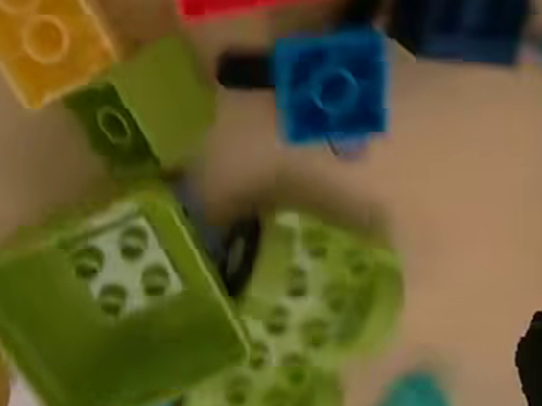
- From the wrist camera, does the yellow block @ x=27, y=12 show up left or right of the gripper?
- Left.
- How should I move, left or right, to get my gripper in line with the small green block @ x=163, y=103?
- Left.
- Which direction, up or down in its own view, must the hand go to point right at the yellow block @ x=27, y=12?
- Up.
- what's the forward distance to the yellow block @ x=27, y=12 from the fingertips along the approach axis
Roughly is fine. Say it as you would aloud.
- Nine centimetres.
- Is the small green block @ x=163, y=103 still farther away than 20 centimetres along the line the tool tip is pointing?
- No.
